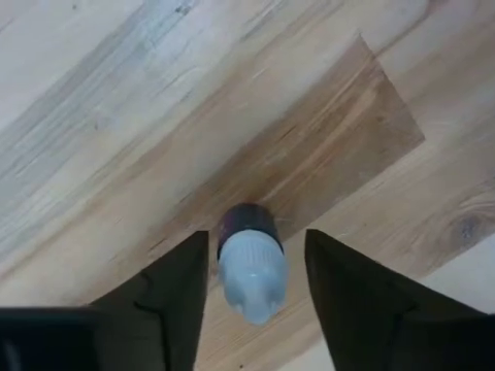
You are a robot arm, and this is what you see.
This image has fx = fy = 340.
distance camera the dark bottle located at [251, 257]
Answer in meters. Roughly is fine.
0.09
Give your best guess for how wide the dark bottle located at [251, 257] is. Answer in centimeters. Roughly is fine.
2
